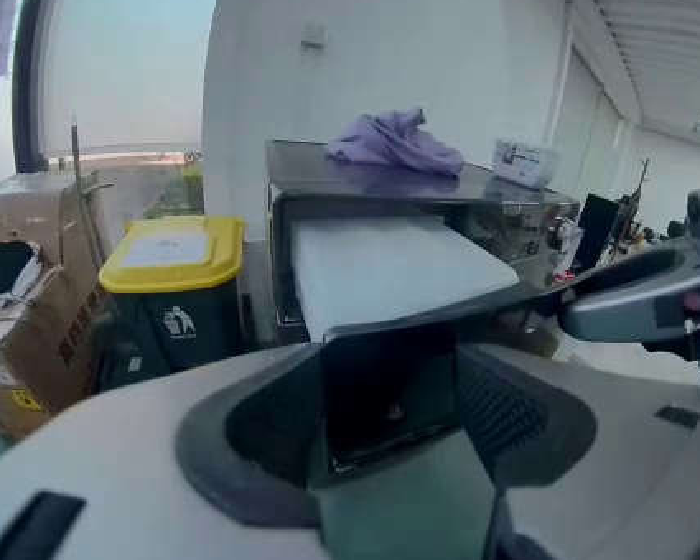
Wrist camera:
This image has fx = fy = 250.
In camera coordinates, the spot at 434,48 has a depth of 30.5 inches.
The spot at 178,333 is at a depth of 26.2 inches.
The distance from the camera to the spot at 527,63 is 38.1 inches.
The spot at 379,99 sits 33.7 inches from the camera.
